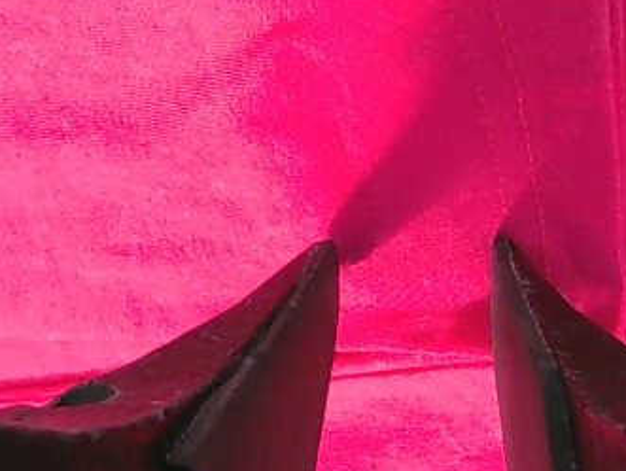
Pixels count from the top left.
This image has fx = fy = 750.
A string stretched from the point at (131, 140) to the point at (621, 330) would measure 10.6 cm.
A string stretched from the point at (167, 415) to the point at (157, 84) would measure 8.7 cm.
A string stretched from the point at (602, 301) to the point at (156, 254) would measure 9.7 cm.
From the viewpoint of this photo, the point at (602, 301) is 14.3 cm away.
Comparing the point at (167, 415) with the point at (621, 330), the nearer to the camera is the point at (167, 415).
